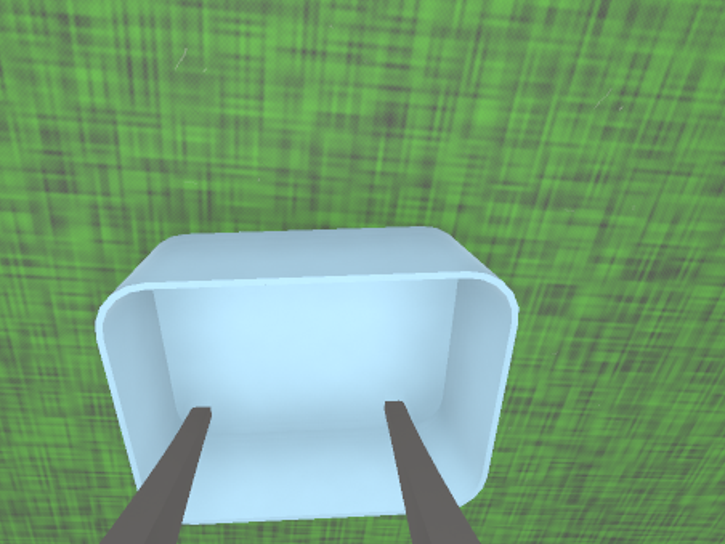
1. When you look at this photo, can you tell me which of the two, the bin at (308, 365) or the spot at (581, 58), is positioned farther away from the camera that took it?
bin at (308, 365)
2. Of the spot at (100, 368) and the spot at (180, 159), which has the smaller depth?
spot at (180, 159)
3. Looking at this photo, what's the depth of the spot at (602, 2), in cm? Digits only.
18.1
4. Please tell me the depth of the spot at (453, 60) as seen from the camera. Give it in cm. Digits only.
17.9
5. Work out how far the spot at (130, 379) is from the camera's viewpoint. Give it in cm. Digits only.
16.0
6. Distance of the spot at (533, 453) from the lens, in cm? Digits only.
26.8
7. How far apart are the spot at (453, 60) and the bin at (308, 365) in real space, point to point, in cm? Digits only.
15.3
